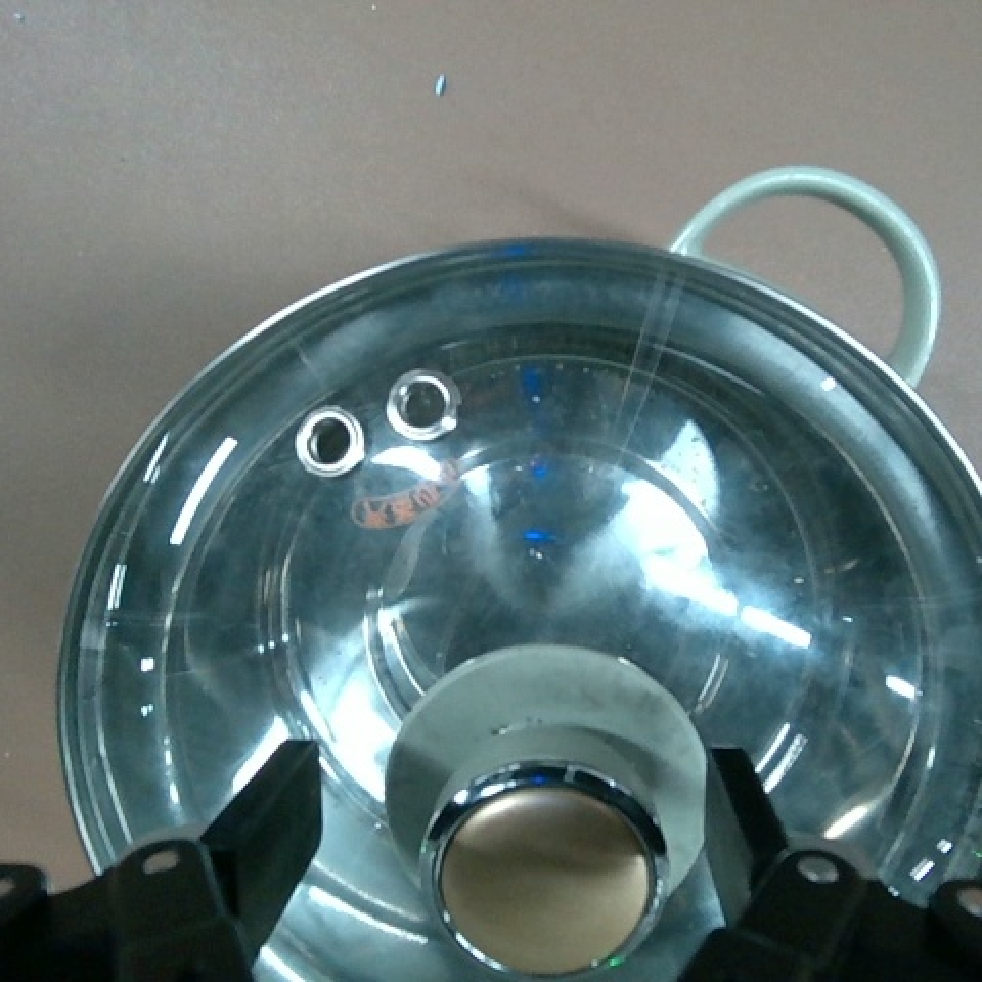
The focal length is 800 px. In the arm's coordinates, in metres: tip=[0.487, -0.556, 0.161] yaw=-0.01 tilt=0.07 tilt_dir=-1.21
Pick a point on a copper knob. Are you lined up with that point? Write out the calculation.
Copper knob: pixel (541, 882)
Going straight down, the gripper lands at: (513, 799)
Offset right in the picture ≈ 0.005 m
Offset up in the picture ≈ 0.000 m
Picture right, in the arm's axes = (cos(yaw), sin(yaw)) = (cos(-0.01), sin(-0.01)) = (1.000, -0.010)
Picture up, in the arm's axes = (-sin(yaw), cos(yaw)) = (0.010, 1.000)
Move = offset right * picture right + offset up * picture up = 0.005 * (1.000, -0.010) + 0.000 * (0.010, 1.000) = (0.005, 0.000) m
New position = tip + move = (0.487, -0.556) + (0.005, 0.000) = (0.492, -0.556) m
Distance to move = sqrt(0.005^2 + 0.000^2) = 0.005 m
Lined up (within 0.02 m)? 0.005 < 0.02, so yes
